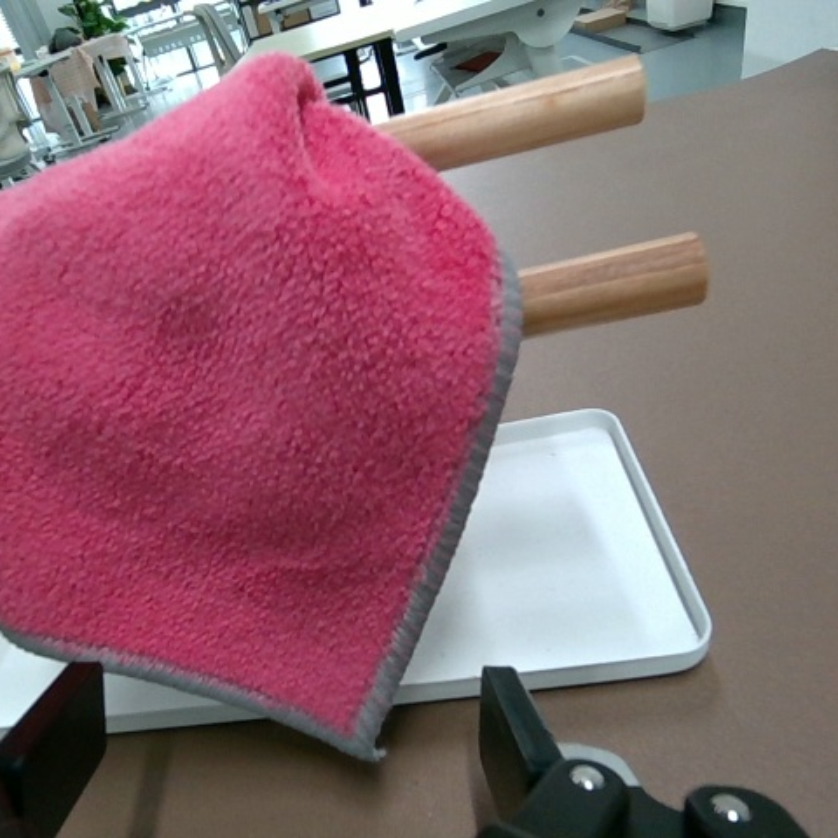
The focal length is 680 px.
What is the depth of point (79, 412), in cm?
14.1
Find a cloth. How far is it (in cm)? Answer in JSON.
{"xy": [219, 348], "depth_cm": 13.3}
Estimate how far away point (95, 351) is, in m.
0.139
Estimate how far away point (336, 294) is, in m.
0.125
